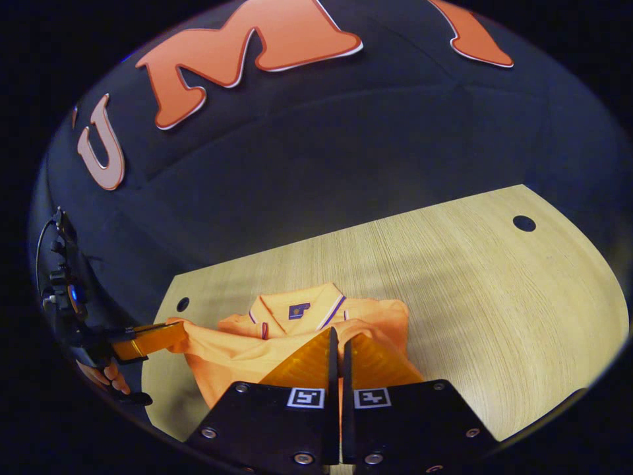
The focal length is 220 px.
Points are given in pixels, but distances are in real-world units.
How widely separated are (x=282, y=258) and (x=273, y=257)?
2.7 centimetres

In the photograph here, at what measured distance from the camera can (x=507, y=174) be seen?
0.314 meters

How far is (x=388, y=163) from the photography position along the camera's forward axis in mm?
332

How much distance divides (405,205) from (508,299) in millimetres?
293

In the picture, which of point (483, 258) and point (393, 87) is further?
point (483, 258)

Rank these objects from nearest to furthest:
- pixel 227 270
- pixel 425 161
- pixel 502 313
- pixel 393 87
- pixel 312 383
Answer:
pixel 312 383 < pixel 502 313 < pixel 393 87 < pixel 425 161 < pixel 227 270

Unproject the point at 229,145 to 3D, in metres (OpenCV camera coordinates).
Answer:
(-0.147, -0.172, 0.299)

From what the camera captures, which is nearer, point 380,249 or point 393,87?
point 393,87

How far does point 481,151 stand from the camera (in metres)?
0.284

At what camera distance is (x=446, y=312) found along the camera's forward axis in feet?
0.749

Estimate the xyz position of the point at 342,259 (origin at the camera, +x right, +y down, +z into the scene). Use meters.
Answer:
(0.048, 0.047, 0.390)

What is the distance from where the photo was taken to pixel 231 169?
1.106 ft

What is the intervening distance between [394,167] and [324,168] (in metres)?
0.125

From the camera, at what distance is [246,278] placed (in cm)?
44.8

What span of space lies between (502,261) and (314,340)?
0.324 meters

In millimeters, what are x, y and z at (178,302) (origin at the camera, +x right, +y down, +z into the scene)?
(-384, 195, 462)

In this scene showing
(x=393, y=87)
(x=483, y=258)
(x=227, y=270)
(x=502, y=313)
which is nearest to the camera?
(x=502, y=313)

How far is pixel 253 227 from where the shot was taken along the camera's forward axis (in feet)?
1.478

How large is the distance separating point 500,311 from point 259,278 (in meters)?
0.443

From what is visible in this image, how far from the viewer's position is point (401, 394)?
55 mm

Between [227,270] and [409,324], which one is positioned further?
[227,270]

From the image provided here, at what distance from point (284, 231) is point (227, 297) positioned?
0.210 metres

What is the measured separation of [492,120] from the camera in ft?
0.734
